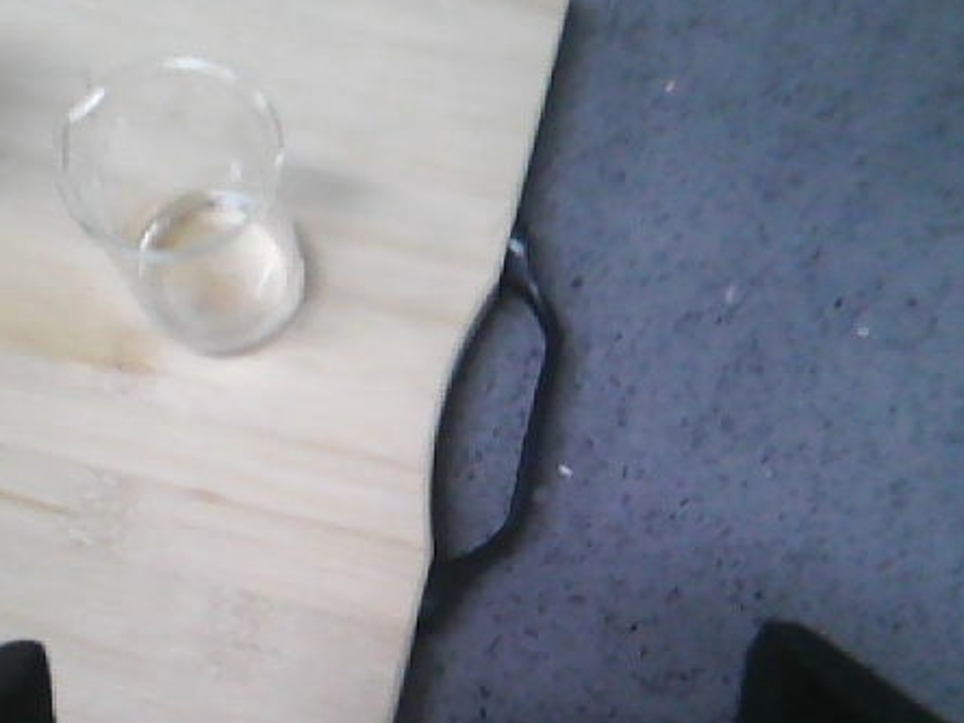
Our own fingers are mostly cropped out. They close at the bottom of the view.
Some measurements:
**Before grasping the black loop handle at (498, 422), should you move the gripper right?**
yes

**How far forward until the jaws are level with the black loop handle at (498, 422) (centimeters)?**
Around 17.6 centimetres to go.

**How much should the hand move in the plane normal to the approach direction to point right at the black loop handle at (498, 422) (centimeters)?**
You'd move 2.7 centimetres right and 3.3 centimetres down.

